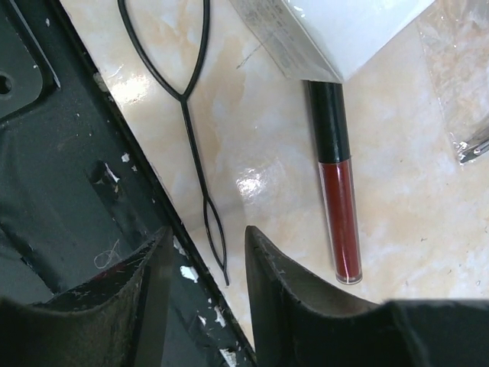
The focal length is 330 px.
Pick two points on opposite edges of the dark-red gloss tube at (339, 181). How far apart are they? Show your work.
Real size ≈ 1.3 cm
Opposite edges: (322, 184), (352, 180)
Apparent size = √((352 − 322)² + (184 − 180)²) = 30 px
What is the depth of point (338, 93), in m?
0.130
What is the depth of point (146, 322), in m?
0.082
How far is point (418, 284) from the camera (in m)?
0.184
